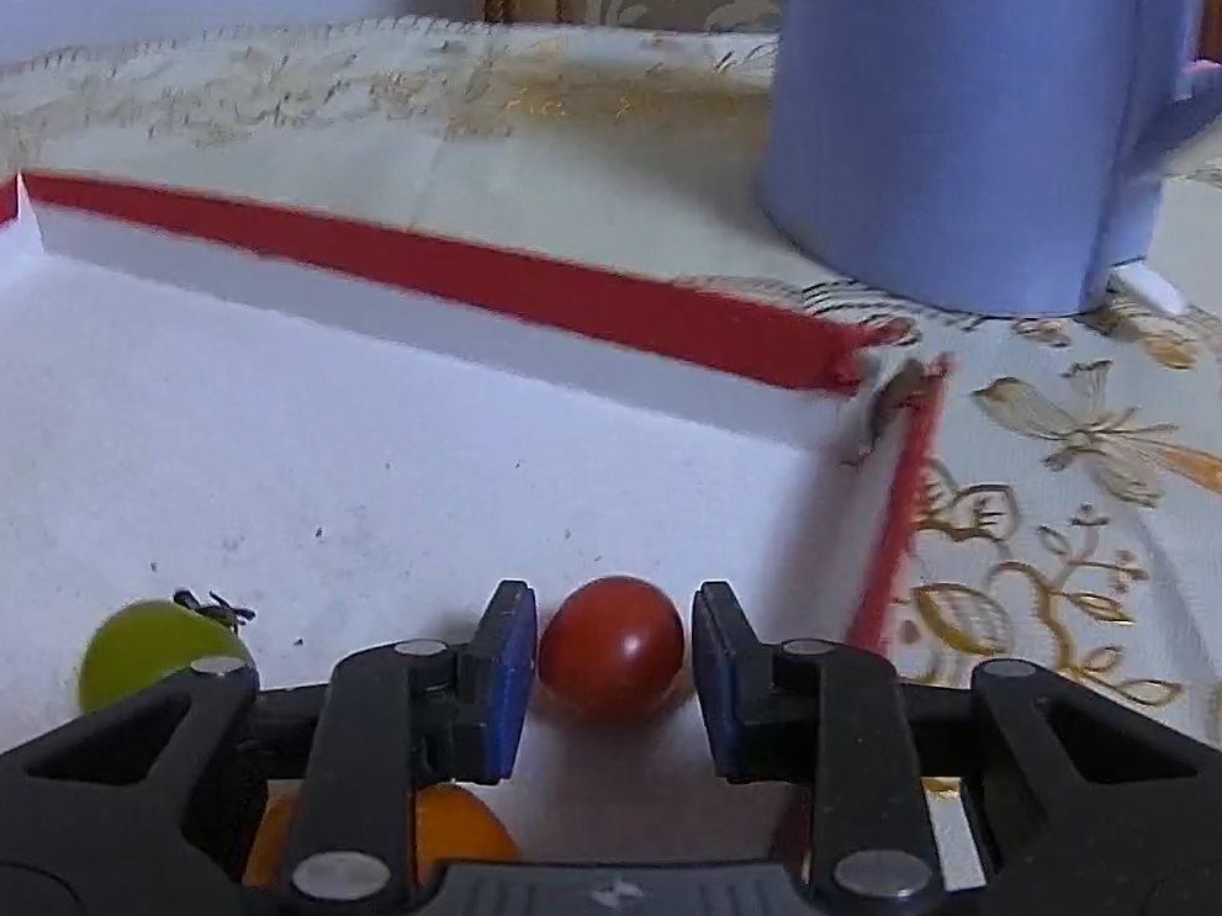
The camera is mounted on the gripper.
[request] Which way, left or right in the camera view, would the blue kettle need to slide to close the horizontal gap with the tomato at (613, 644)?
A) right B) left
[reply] B)
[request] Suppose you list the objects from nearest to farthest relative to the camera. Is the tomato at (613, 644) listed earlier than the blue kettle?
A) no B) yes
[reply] B)
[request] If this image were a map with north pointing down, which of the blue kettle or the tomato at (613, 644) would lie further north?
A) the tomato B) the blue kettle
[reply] A)
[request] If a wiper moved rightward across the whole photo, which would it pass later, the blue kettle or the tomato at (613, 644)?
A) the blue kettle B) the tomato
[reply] A)
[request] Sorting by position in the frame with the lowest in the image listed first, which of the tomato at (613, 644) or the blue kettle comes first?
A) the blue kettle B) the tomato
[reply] B)
